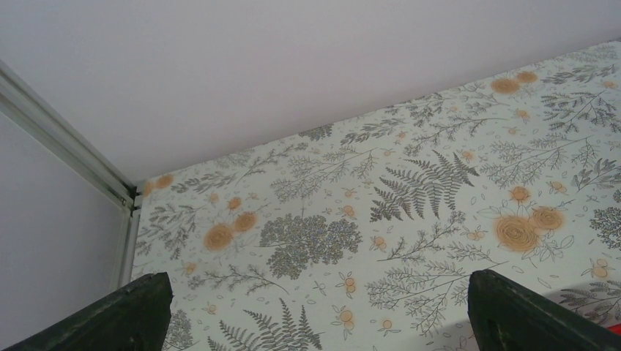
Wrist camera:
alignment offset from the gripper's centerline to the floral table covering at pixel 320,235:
right 0.006 m / down 0.167 m
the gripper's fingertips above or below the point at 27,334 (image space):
above
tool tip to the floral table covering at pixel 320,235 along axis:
0.258 m
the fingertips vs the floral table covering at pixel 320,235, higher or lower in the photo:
lower
